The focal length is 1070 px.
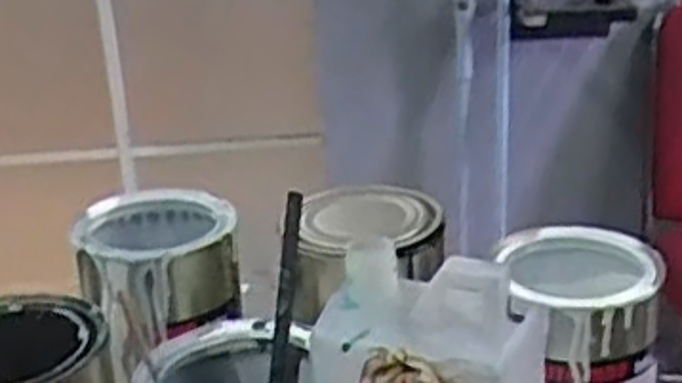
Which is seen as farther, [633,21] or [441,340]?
[633,21]

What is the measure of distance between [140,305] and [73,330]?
6.8 centimetres

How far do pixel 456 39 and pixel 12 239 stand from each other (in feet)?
3.122

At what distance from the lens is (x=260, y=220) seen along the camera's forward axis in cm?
204.6

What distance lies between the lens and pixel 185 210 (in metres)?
0.751

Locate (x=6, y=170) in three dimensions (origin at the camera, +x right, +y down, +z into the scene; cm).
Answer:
(-63.0, -3.9, 201.1)

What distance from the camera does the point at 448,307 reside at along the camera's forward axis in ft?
1.523

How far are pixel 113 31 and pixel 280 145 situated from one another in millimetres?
388

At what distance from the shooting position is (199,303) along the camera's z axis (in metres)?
0.712

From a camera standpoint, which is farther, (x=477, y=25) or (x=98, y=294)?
(x=477, y=25)

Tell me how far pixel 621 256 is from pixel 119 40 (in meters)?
1.515

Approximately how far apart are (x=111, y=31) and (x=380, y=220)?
143.0cm

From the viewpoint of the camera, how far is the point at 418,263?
652 mm

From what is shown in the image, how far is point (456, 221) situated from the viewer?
2212mm

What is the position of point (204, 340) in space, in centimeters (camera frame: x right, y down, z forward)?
(-7.3, 7.9, 56.9)

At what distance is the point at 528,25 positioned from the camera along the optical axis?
5.920ft

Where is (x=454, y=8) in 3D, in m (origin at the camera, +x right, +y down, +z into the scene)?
(0.194, -0.313, 1.831)

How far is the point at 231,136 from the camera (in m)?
2.063

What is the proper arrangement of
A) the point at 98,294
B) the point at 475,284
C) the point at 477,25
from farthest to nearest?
the point at 477,25 → the point at 98,294 → the point at 475,284

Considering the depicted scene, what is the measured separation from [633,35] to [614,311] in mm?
1401

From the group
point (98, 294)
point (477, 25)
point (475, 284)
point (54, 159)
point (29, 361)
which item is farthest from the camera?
point (54, 159)

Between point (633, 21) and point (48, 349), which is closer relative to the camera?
point (48, 349)

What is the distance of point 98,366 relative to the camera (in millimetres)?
590
